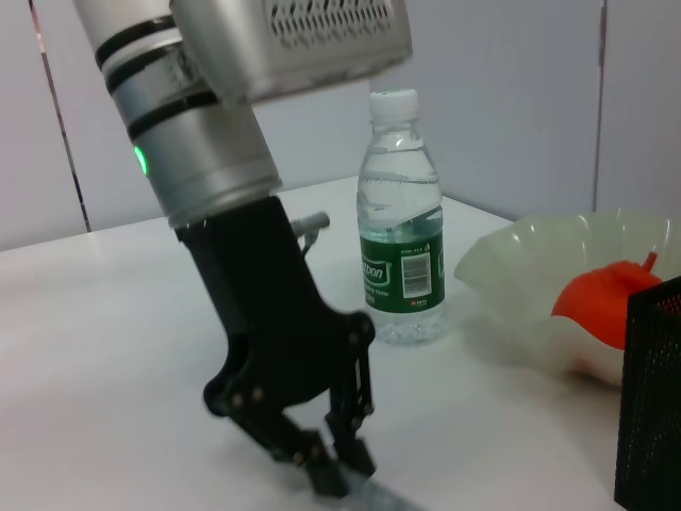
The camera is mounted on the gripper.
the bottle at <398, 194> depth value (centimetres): 42.5
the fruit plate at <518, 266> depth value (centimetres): 49.9
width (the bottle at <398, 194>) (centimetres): 5.7
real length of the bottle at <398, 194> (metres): 0.177
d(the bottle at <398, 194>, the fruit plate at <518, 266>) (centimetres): 13.2
